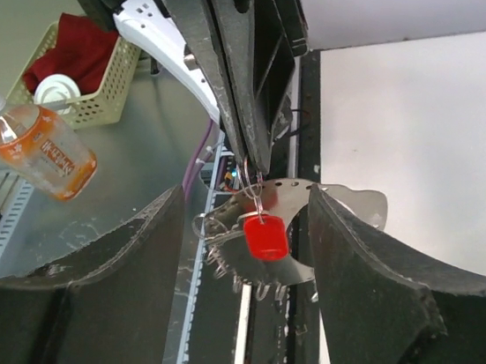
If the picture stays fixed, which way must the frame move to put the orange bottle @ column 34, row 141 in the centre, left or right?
left
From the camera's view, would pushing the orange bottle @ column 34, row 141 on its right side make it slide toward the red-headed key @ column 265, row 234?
no
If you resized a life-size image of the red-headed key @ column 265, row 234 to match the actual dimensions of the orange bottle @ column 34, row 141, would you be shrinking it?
no
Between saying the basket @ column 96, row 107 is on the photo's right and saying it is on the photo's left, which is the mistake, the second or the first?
the first
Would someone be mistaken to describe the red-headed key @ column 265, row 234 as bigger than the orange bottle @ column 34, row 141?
yes
